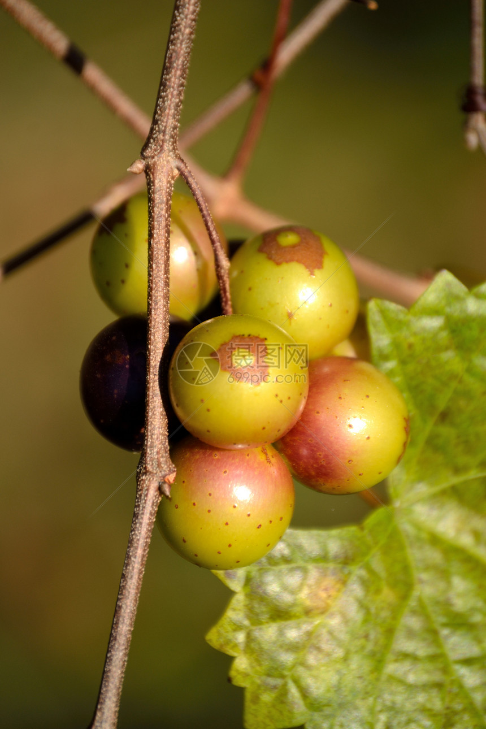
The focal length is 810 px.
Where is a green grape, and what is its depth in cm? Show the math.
Location: (237, 382)
Endpoints: (169, 383), (306, 381)
Apparent size = sqrt((306 - 169)**2 + (383 - 381)**2) = 137 px
Real size ~ 1.8 cm
Depth = focal length * real size / apparent size = 810 * 1.8 / 137 = 10.6 cm
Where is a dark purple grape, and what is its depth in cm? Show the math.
Location: (117, 382)
Endpoints: (116, 445), (118, 319)
Apparent size = sqrt((118 - 116)**2 + (445 - 319)**2) = 126 px
Real size ~ 1.8 cm
Depth = focal length * real size / apparent size = 810 * 1.8 / 126 = 11.6 cm
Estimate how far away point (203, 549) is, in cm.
11.2
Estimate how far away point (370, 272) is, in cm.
15.9
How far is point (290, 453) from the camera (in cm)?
12.0
